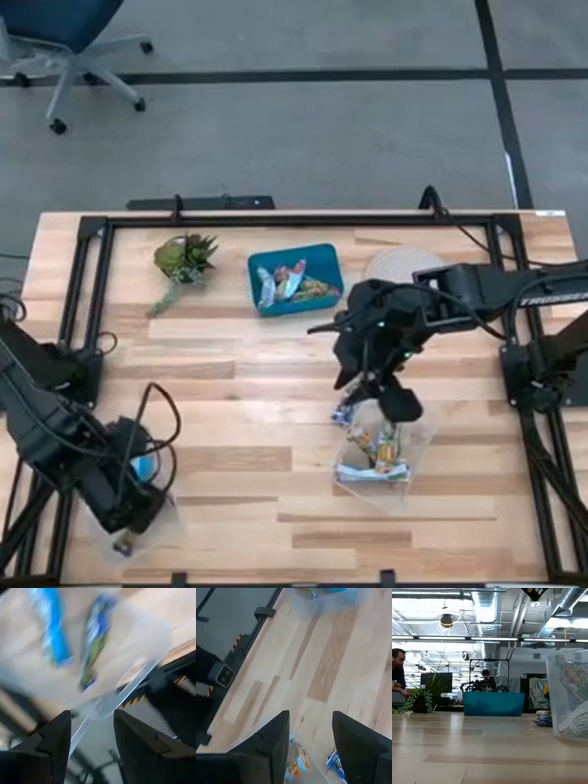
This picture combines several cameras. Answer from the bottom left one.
What's the approach distance from the fingertips to the corner container at (x=27, y=678) (mm)? Reply in plain English.
186 mm in the pointing direction.
To get my fingers lined up with the corner container at (x=27, y=678), which way and how far do I move sideways (mm)? Reply in plain English.
Just about 94 mm left.
